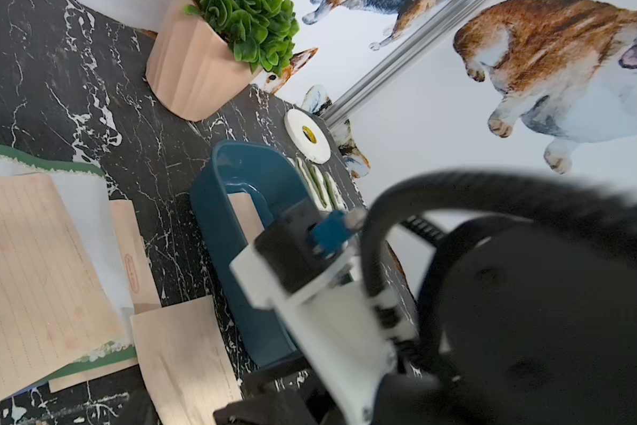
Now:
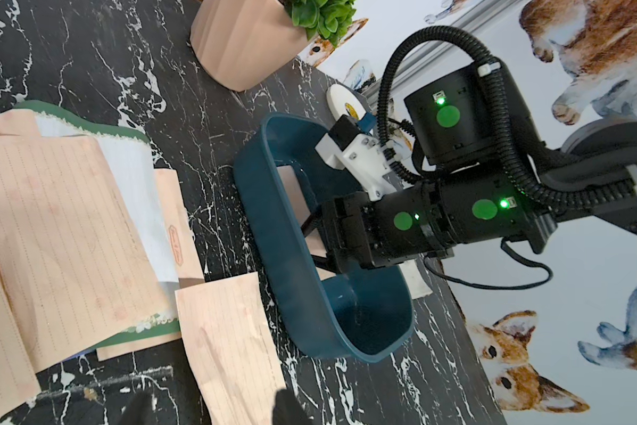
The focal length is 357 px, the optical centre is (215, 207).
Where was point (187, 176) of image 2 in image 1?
[143, 205]
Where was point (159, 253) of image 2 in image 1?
[114, 281]
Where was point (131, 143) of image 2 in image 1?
[85, 177]
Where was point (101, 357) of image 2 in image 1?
[53, 389]
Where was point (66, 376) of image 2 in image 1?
[17, 411]
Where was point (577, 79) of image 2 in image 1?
[506, 96]
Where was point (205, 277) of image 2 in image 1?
[161, 302]
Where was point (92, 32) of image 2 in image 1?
[46, 74]
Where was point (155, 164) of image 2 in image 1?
[110, 195]
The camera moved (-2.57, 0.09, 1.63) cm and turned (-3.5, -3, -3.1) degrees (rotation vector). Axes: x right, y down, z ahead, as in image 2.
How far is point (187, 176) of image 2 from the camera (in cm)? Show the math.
Same point in image 1: (143, 205)
Lens distortion: small
With the camera's turn undone = (143, 205) rotated by (3.5, 3, 3.1) degrees = (163, 180)
Shift in x = 163 − 187 = -24 px
Pixels from centre = 163 − 215 = -52 px
Depth = (focal length × move right − pixels from centre × move ahead) ÷ shift = (357 × (-2.57) − (-52) × 1.63) ÷ (-24) = (-917.49 − (-84.76)) ÷ (-24) = -832.73 ÷ (-24) = 34.7 cm
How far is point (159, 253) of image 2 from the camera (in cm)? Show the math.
Same point in image 1: (114, 281)
Lens distortion: small
With the camera's turn undone = (114, 281) rotated by (3.5, 3, 3.1) degrees = (132, 253)
Shift in x = 132 − 159 = -27 px
Pixels from centre = 132 − 215 = -83 px
Depth = (focal length × move right − pixels from centre × move ahead) ÷ shift = (357 × (-2.57) − (-83) × 1.63) ÷ (-27) = (-917.49 − (-135.29)) ÷ (-27) = -782.2 ÷ (-27) = 29.0 cm
